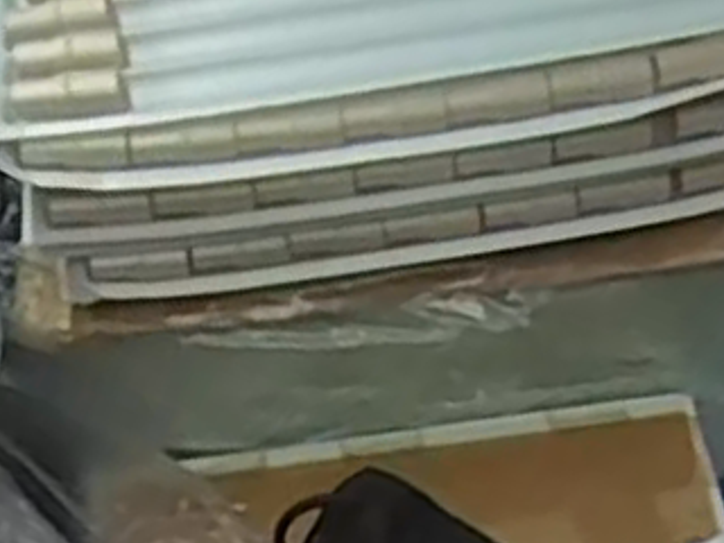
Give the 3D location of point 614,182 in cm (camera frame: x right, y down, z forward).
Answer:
(15.0, -5.3, 89.4)

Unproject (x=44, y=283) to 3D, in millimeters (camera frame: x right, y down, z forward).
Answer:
(-195, 8, 944)

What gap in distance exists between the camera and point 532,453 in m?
1.018

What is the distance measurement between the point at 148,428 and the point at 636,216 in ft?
1.121

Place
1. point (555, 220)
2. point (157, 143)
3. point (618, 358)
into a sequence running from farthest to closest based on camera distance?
point (618, 358)
point (555, 220)
point (157, 143)

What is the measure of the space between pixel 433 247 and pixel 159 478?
9.20 inches

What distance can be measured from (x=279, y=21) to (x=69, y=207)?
0.517 ft

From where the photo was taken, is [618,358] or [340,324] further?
[618,358]

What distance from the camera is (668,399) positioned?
1047 mm

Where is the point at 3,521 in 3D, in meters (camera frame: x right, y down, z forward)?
(-0.203, 0.142, 0.873)

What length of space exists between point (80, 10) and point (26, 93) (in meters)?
0.064

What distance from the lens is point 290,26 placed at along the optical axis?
0.861 metres

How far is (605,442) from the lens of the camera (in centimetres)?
102.7

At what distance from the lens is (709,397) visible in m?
1.059

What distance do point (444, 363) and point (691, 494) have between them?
186 millimetres

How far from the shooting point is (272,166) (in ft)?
2.753

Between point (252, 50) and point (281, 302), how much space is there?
160 mm

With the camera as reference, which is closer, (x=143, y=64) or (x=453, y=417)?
(x=143, y=64)

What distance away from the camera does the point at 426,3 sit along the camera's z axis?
0.863 metres

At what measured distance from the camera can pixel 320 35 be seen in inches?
33.57

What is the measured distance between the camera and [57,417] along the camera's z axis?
36.88 inches

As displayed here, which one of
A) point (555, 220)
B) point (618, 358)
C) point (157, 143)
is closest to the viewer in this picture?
point (157, 143)
